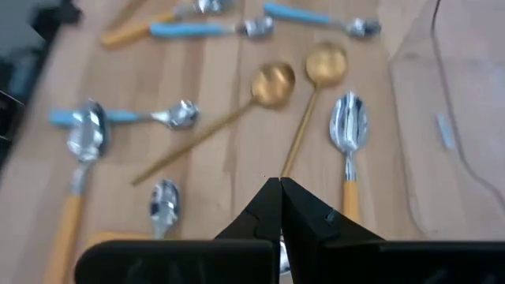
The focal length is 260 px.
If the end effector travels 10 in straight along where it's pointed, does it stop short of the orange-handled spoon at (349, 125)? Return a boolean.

False

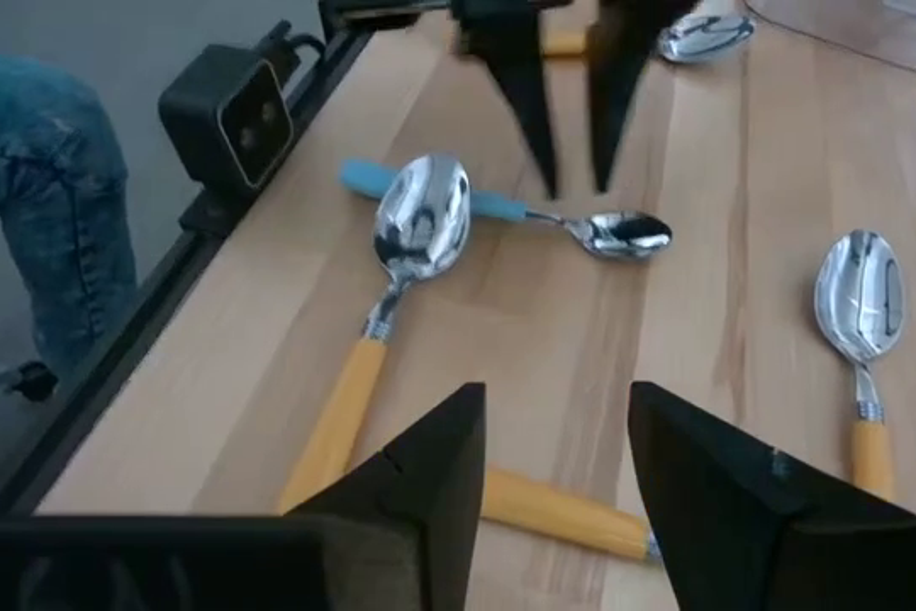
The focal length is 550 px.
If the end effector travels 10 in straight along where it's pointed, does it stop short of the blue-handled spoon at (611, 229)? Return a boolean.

False

